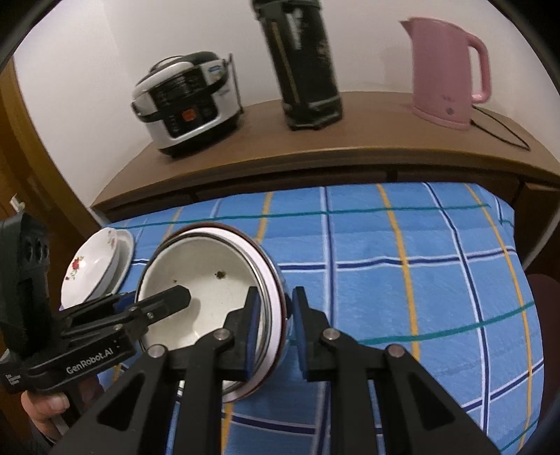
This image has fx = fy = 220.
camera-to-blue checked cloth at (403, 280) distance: 17.8 cm
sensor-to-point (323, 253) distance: 22.3 cm
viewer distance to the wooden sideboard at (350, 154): 27.4 cm
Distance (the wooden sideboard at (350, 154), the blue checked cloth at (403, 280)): 18.8 cm
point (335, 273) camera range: 20.5 cm
